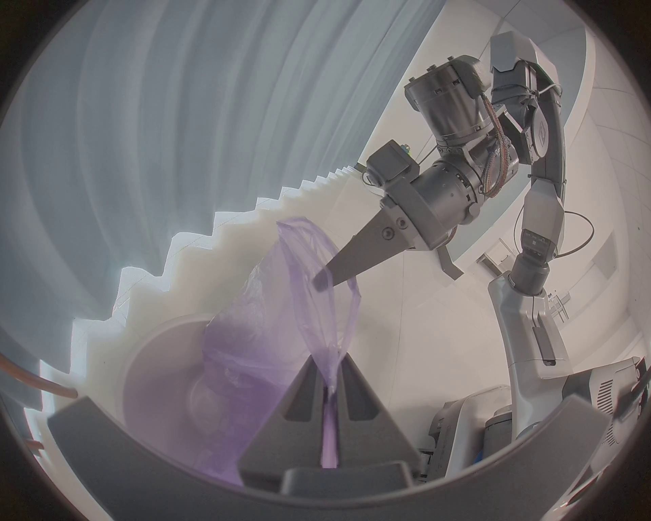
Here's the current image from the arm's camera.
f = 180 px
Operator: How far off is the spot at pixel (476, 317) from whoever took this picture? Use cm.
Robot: 87.7 cm
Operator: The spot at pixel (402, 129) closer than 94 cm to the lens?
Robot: No
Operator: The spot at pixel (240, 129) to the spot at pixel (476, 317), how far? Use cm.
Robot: 150.0 cm
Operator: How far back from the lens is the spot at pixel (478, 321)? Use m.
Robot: 0.861 m
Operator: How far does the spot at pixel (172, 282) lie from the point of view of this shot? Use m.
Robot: 0.437 m
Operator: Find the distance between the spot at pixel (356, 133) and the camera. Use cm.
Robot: 120.0 cm
